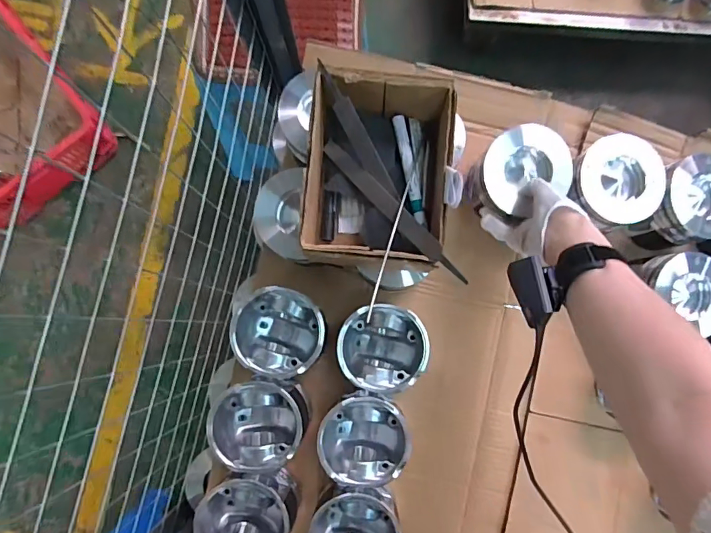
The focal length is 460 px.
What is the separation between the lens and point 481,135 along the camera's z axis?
67.2 cm

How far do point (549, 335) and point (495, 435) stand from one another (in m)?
0.163

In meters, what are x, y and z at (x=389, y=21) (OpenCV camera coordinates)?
(0.104, -0.680, 1.376)

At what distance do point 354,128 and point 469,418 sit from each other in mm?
423

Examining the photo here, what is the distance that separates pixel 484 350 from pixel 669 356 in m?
0.343

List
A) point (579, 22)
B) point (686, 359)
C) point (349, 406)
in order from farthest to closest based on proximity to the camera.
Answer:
point (579, 22), point (349, 406), point (686, 359)

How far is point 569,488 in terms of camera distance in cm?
60.0

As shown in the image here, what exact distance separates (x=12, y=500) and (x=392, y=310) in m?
1.241

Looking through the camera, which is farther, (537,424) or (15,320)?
(15,320)

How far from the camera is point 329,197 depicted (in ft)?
1.844

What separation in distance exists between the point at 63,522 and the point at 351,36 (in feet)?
4.594

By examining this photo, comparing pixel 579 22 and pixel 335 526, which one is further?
pixel 579 22

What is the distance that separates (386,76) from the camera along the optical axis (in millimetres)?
506

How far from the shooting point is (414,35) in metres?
1.368

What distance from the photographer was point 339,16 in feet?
2.852

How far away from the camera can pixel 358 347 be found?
0.617 metres

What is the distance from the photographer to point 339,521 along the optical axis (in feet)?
1.920

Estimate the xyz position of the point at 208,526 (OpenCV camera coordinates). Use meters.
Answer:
(-0.180, 0.325, 0.552)

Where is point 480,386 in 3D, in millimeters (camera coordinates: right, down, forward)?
(185, 178, 642)

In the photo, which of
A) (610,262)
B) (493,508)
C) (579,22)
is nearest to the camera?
(610,262)

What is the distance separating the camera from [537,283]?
1.457 feet

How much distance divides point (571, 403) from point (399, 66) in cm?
54.1

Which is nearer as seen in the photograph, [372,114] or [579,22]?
[372,114]
